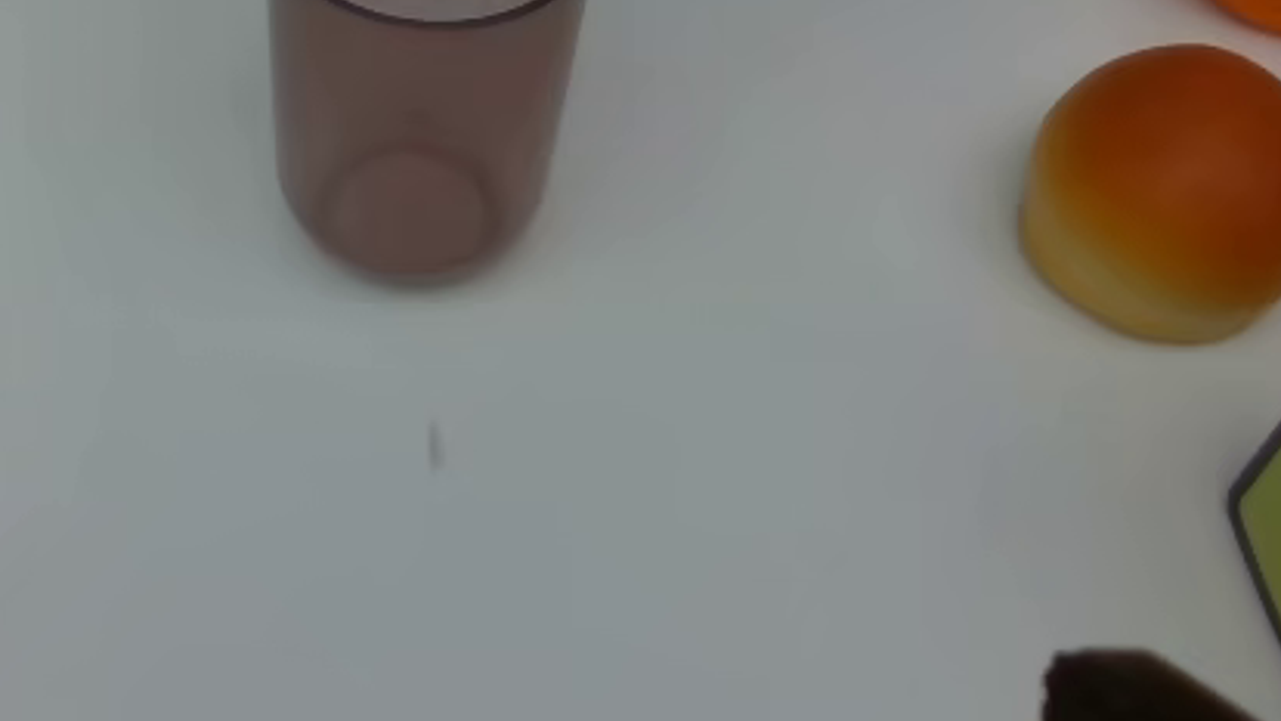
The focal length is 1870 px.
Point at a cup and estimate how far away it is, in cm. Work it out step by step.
Position in the image: (428, 29)
Edges: (270, 41), (577, 41)
Span in the image = 577 − 270 = 307 px
Physical span ≈ 6.2 cm
Depth = focal length × physical span / span in the image = 1870 × 6.2 / 307 = 37.8 cm
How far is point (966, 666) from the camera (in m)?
0.383
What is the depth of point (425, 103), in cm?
37.0
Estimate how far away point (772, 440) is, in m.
0.414
